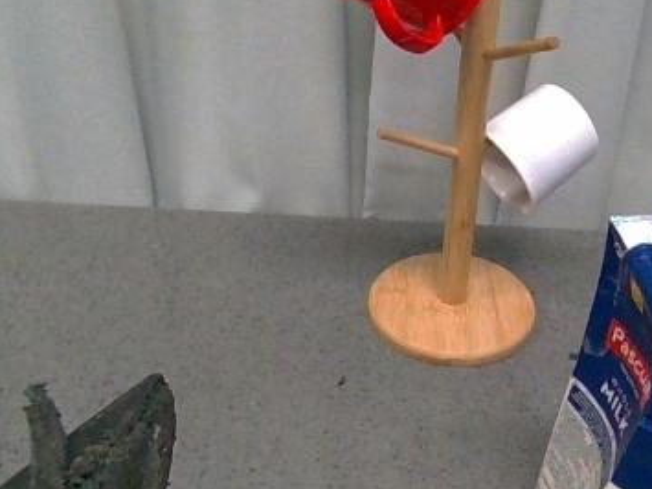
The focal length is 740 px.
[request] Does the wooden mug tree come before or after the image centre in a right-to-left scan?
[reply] before
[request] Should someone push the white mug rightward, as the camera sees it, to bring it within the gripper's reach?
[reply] no
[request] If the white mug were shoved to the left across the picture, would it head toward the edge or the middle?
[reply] the middle
